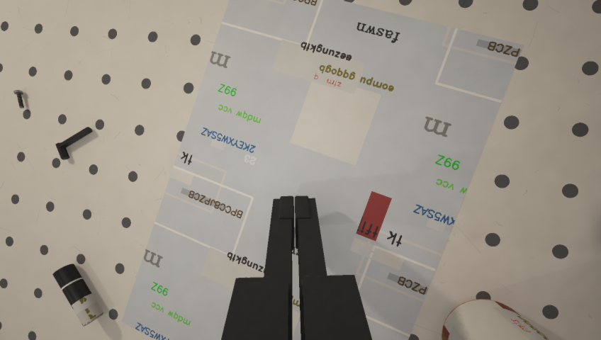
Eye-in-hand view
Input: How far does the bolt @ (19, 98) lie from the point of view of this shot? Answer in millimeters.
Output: 230 millimeters.
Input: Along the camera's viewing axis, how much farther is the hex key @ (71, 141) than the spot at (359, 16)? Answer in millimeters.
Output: 34 millimeters.
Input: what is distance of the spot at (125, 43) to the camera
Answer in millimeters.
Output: 217 millimeters.
